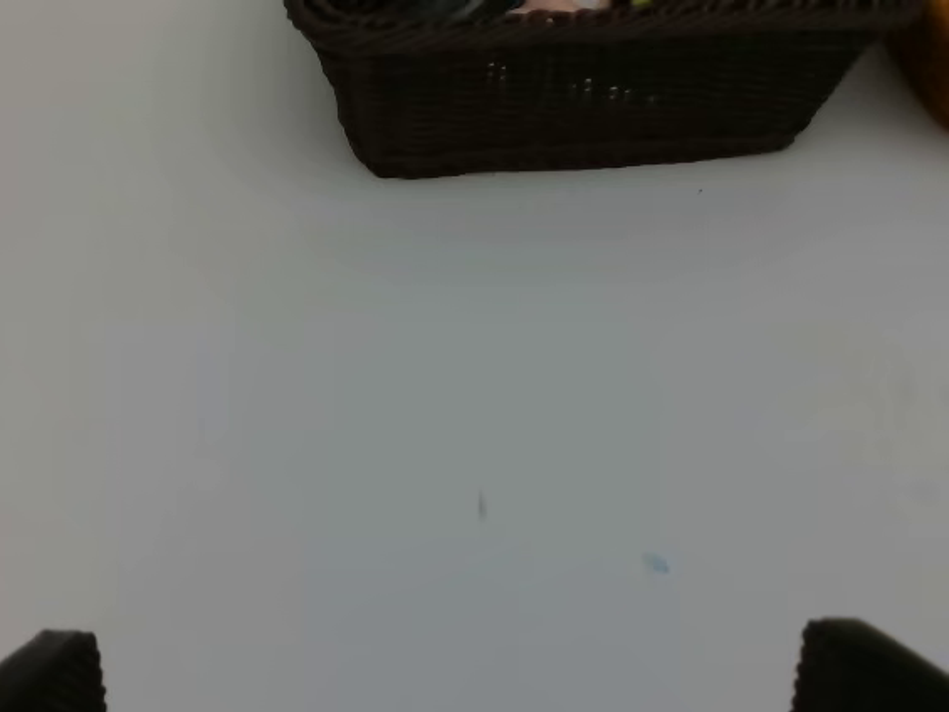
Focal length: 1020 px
After a 20 cm push forward along its pointing axis, is the end effector still shy of the dark basket @ [580, 103]? Return JSON.
Answer: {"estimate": true}
Does aligning the hand with the dark basket @ [580, 103] involve moving right? Return JSON.
Answer: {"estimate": true}
Figure out if the end effector must move up or down in its own image frame to point at the dark basket @ [580, 103]. Return JSON.
Answer: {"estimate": "up"}
